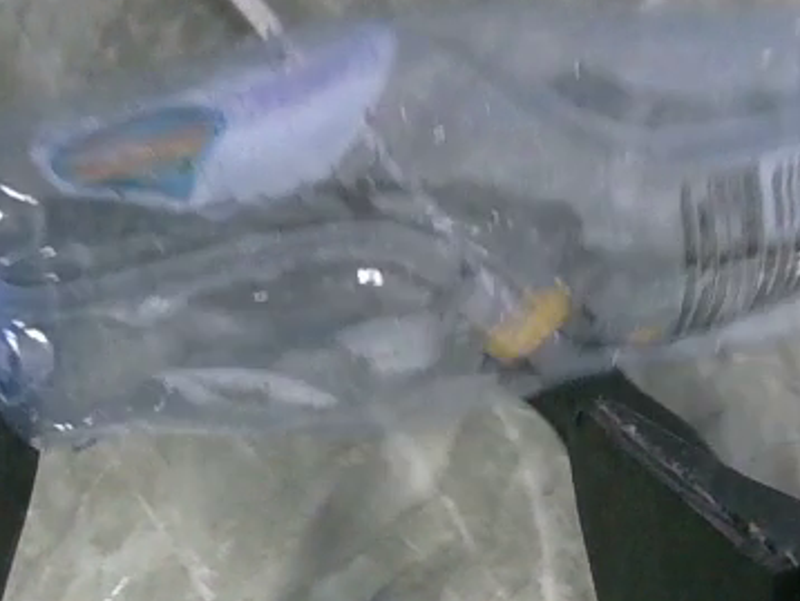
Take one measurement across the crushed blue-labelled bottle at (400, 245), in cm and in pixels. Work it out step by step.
Actual size: about 6.6 cm
Opposite edges: (376, 23), (418, 405)
Apparent size = sqrt((418 - 376)^2 + (405 - 23)^2) = 384 px
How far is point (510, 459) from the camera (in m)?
0.185
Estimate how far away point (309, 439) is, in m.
0.182
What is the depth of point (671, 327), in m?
0.170
